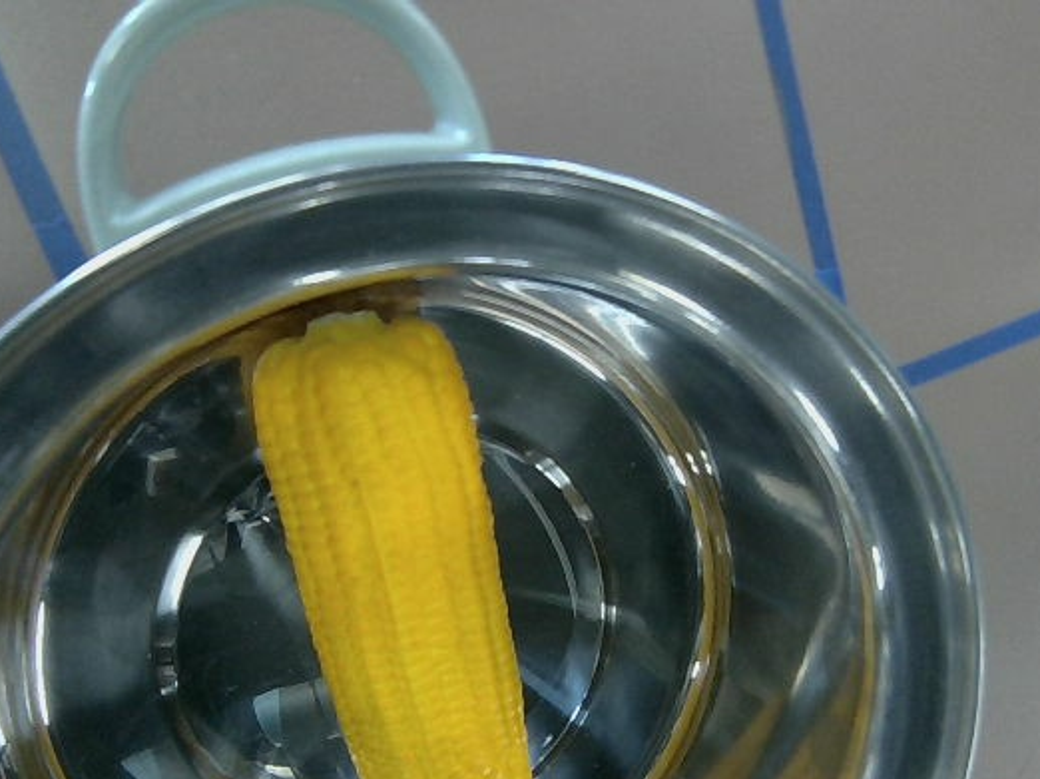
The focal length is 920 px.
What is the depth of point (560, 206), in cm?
16.4
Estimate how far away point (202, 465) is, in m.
0.25
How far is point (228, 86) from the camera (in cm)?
26.5
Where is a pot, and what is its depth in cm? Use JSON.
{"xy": [732, 536], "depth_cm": 26.2}
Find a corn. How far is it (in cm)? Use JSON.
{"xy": [361, 399], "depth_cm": 19.9}
